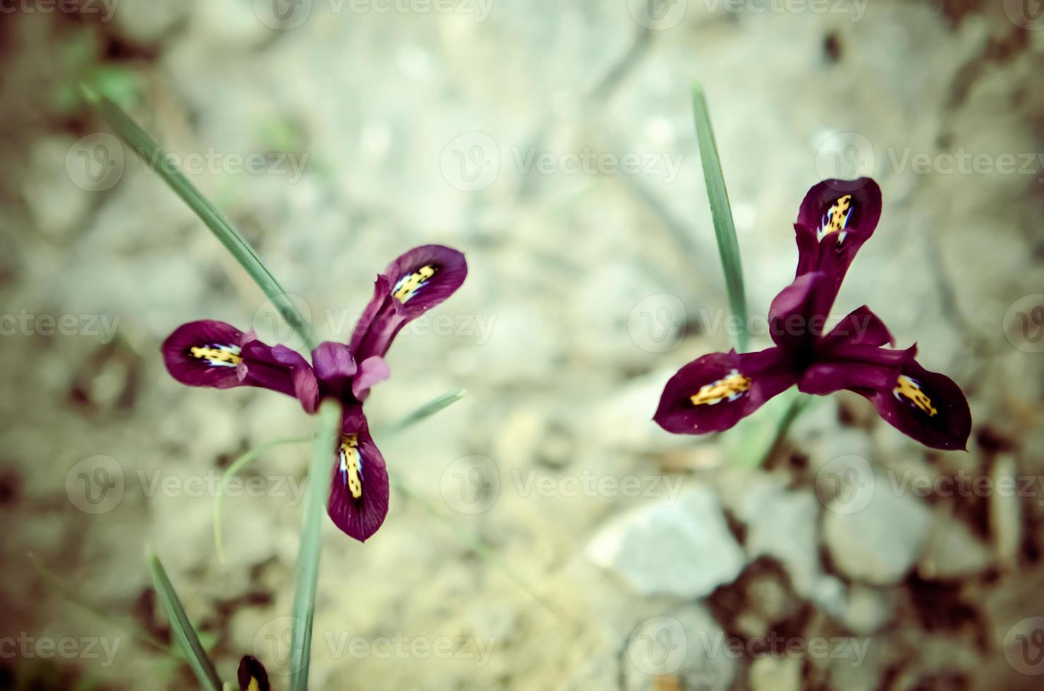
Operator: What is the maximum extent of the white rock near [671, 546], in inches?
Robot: 1.5
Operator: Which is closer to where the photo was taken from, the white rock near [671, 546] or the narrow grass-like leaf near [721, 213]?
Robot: narrow grass-like leaf
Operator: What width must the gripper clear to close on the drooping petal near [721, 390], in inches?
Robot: 0.6
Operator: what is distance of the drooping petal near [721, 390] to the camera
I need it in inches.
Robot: 6.5
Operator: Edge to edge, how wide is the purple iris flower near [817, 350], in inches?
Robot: 2.2
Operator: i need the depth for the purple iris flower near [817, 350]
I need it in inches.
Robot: 6.7
